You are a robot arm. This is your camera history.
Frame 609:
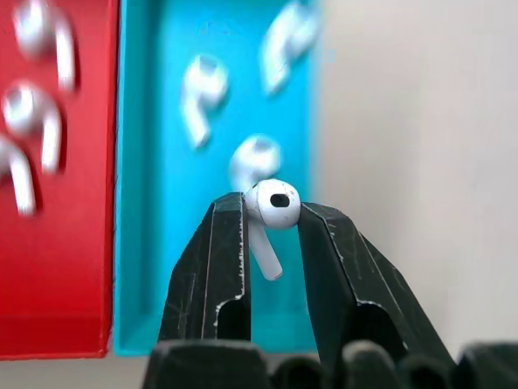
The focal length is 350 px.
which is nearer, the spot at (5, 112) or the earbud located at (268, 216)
the earbud located at (268, 216)
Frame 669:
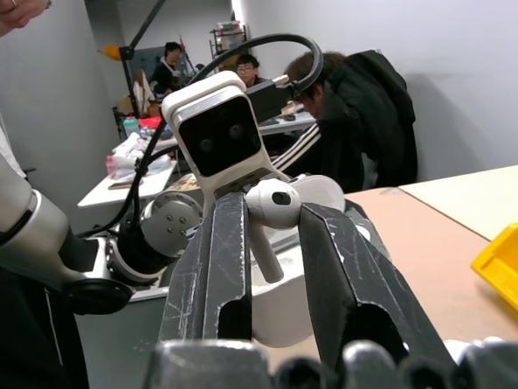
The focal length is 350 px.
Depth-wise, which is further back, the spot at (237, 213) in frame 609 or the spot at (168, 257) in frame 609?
the spot at (168, 257) in frame 609
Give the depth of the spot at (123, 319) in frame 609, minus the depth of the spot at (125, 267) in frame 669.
-19.0 cm
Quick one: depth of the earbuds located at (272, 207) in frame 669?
9.4 cm
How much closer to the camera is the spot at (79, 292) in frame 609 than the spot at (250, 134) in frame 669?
4.6 cm
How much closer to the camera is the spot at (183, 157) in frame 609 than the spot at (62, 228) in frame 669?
15.5 cm
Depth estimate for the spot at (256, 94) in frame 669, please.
18.9 cm
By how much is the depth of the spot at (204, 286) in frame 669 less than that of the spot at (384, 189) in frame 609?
9.7 cm
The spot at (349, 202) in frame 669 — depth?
18.1 cm
